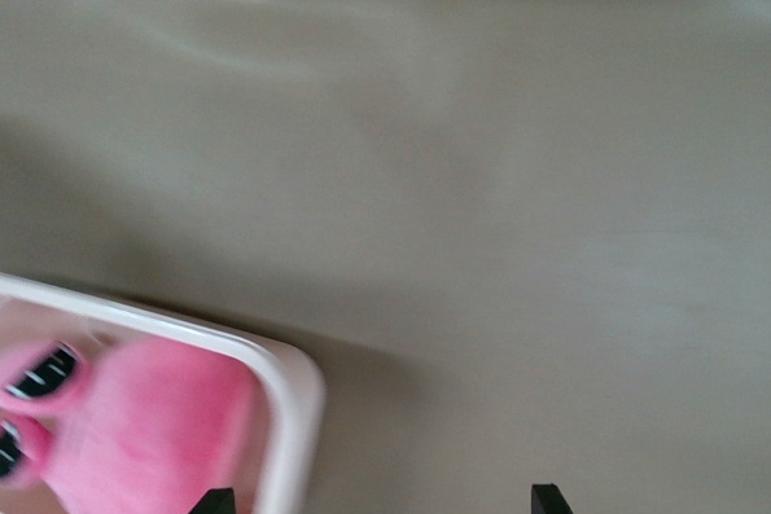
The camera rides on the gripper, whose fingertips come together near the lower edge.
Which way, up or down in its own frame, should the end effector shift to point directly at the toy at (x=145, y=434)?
Shift down.

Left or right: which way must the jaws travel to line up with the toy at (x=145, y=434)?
The toy at (x=145, y=434)? left.

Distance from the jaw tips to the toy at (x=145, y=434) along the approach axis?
Approximately 23.4 cm.

